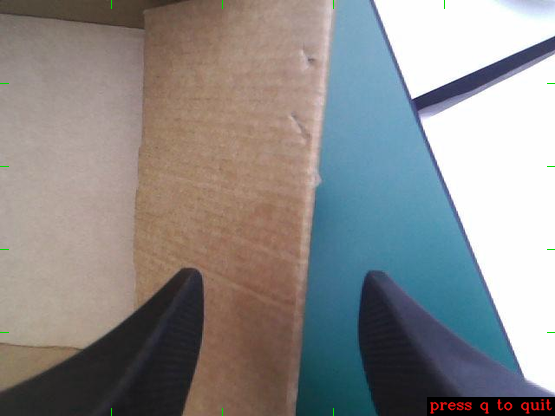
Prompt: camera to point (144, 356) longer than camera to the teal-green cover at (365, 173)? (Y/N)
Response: N

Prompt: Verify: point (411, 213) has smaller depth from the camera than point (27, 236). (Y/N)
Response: Y

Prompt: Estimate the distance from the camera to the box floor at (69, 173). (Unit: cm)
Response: 23.5

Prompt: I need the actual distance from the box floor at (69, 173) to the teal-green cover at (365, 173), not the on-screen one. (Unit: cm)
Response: 15.8

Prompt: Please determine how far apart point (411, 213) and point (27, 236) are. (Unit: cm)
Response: 20.6

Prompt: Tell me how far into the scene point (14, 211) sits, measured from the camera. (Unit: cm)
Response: 23.8

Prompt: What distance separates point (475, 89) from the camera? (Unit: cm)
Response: 24.2

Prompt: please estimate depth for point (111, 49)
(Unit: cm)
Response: 22.4

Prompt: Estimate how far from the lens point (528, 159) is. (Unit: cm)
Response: 24.6

